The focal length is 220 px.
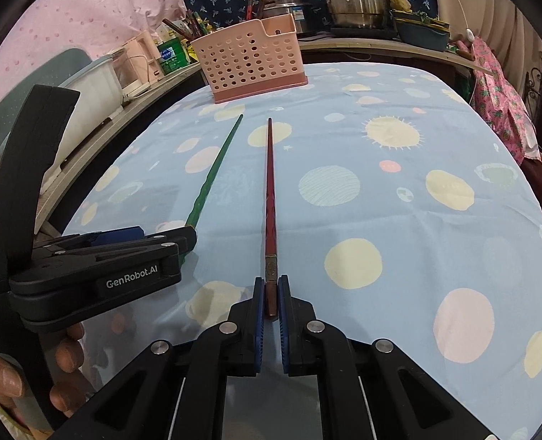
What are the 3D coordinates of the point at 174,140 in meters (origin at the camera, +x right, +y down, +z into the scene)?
(-0.156, -0.130, 0.320)

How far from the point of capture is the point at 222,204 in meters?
0.187

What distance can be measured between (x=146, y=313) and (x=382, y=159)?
23.3 cm

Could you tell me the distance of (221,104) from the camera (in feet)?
1.233

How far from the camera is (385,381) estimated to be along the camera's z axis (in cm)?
4.3

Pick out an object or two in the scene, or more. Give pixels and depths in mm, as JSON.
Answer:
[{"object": "red chopstick", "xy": [270, 197], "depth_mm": 174}]

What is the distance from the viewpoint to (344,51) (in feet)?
1.884

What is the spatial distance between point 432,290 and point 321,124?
20.3 cm

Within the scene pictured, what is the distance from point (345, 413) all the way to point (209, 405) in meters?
0.033

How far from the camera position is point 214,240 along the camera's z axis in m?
0.164

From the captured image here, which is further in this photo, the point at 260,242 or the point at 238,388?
the point at 260,242

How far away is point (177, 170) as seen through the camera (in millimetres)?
252

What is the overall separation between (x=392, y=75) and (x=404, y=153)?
0.299 meters

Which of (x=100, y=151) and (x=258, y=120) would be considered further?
(x=100, y=151)

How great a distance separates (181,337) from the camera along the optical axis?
12.1cm

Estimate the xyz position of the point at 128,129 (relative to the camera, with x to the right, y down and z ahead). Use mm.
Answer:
(-360, -235, 443)

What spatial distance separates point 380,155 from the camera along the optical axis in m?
0.178

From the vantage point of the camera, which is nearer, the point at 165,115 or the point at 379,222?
the point at 379,222
